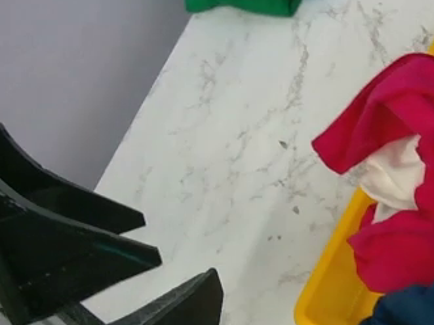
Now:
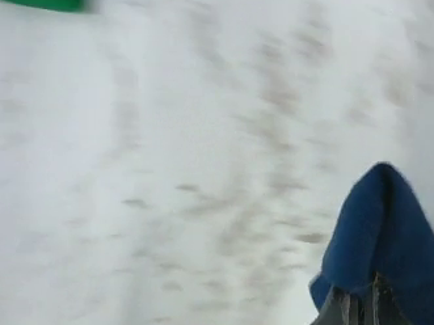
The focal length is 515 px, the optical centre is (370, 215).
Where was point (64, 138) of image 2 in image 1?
[247, 100]
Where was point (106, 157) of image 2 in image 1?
[276, 114]
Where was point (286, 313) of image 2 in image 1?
hidden
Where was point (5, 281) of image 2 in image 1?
[160, 206]
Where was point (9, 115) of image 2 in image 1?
[210, 86]
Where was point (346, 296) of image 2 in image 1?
on the gripper
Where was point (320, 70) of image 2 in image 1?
out of view
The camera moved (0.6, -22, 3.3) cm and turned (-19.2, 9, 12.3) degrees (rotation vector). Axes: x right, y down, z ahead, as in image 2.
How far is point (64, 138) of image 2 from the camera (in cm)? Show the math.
Same point in image 1: (247, 100)
Lens distortion: small
Corrected for the turn = (247, 100) rotated by (19.2, -9, -12.3) degrees = (85, -70)
Shift in y = -70 - 138 = -208 px
Pixels from centre = -70 - 215 = -285 px
Depth = (focal length × move down - pixels from centre × move ahead) / shift = (515 × (-22) - (-285) × 3.3) / (-208) = (-11330 - (-940.5)) / (-208) = -10389.5 / (-208) = 49.9 cm
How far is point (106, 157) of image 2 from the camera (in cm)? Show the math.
Same point in image 1: (276, 114)
Lens distortion: small
Corrected for the turn = (276, 114) rotated by (19.2, -9, -12.3) degrees = (126, -57)
Shift in y = -57 - 157 = -214 px
Pixels from centre = -57 - 215 = -272 px
Depth = (focal length × move down - pixels from centre × move ahead) / shift = (515 × (-22) - (-272) × 3.3) / (-214) = (-11330 - (-897.6)) / (-214) = -10432.4 / (-214) = 48.7 cm
